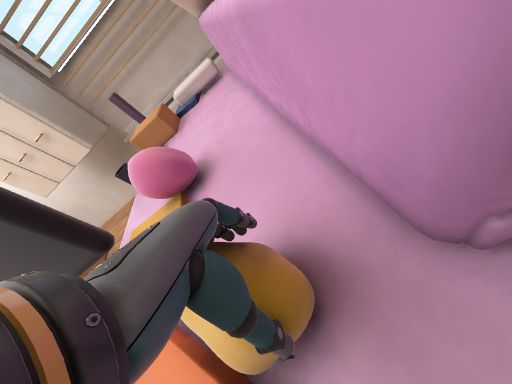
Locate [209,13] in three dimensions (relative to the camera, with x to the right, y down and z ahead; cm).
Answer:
(-12.7, -48.9, 49.5)

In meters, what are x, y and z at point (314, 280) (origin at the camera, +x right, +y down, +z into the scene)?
(0.072, 0.108, 0.221)

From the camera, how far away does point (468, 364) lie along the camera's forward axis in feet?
0.441

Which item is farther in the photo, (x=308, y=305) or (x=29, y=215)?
(x=29, y=215)

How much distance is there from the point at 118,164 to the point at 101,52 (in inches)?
59.46

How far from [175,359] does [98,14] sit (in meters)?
2.937

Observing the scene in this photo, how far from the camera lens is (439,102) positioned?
80 mm

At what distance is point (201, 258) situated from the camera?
9.3 centimetres

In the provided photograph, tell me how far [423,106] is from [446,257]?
163mm

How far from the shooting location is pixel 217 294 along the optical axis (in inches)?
3.51

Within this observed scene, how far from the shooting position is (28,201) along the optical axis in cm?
52.2

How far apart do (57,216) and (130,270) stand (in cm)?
74.3

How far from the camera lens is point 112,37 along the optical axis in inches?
79.85

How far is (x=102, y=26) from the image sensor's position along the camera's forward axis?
1.957 metres

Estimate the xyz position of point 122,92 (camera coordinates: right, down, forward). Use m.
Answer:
(-1.745, -1.300, 2.362)

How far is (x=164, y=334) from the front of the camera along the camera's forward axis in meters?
0.066

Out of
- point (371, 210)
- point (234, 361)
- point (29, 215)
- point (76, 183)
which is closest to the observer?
point (234, 361)

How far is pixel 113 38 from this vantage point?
203.5 cm

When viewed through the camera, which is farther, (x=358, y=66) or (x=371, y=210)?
(x=371, y=210)

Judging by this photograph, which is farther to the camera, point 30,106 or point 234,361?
point 30,106

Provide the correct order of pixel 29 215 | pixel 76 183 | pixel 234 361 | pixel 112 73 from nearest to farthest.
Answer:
pixel 234 361
pixel 29 215
pixel 112 73
pixel 76 183

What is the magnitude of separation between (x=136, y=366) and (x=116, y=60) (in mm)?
3111

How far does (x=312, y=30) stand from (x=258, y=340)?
0.681ft
